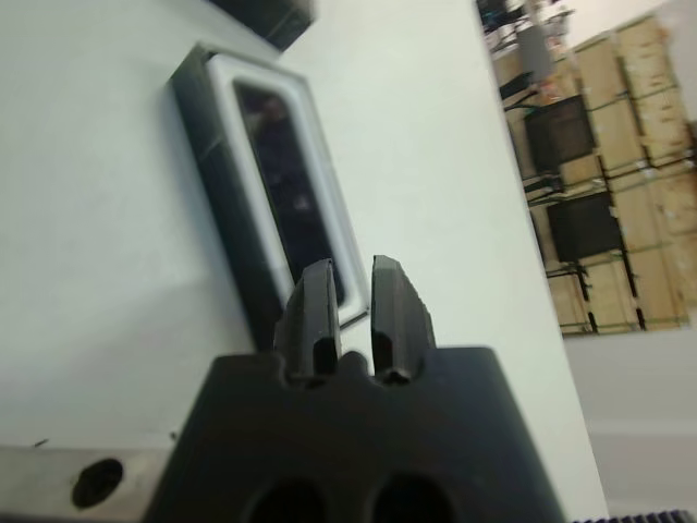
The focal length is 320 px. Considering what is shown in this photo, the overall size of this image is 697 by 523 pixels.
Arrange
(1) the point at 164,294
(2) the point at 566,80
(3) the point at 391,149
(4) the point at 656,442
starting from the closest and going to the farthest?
1. (1) the point at 164,294
2. (3) the point at 391,149
3. (4) the point at 656,442
4. (2) the point at 566,80

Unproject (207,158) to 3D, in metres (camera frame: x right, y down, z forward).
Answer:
(-0.051, -0.040, 0.108)

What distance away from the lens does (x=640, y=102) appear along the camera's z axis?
7.485 ft

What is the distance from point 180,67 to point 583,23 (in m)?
3.97

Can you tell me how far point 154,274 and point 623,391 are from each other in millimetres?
2944

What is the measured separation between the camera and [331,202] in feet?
0.44

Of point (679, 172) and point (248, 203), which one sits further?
point (679, 172)

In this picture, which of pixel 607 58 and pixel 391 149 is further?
pixel 607 58

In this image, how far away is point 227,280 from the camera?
115 millimetres

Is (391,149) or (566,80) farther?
(566,80)

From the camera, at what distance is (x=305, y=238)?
0.12 m

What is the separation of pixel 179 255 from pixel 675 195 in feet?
10.36

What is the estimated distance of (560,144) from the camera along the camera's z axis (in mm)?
2222

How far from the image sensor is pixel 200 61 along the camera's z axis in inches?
3.93

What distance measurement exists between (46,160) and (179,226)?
35 mm

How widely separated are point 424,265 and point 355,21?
0.18 metres

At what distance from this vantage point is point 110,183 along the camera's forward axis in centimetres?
9.2

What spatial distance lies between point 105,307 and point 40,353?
17 mm

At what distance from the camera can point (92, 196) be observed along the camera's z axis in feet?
0.29

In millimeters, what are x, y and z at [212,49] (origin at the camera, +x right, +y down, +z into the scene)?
(-47, -74, 102)

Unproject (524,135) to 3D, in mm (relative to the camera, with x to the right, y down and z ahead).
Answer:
(1164, -1020, 2288)

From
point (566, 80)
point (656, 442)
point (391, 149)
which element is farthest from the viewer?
point (566, 80)

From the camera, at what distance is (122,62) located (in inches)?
3.90
